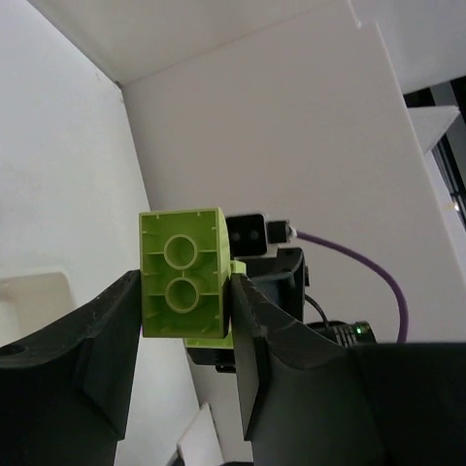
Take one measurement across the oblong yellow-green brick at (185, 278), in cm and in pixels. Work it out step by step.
Physical size ≈ 4.6 cm
Edge pixels: (183, 211), (188, 337)
Size in pixels = √((188 − 183)² + (337 − 211)²) = 126 px
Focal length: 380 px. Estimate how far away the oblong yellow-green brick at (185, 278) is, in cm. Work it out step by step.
Depth = focal length × physical size ÷ size in pixels = 380 × 4.6 ÷ 126 = 13.9 cm
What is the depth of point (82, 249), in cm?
49.6
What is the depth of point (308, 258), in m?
0.752
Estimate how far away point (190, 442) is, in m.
0.638
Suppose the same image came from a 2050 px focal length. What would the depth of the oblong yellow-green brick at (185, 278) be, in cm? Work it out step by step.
Depth = focal length × physical size ÷ size in pixels = 2050 × 4.6 ÷ 126 = 74.8 cm
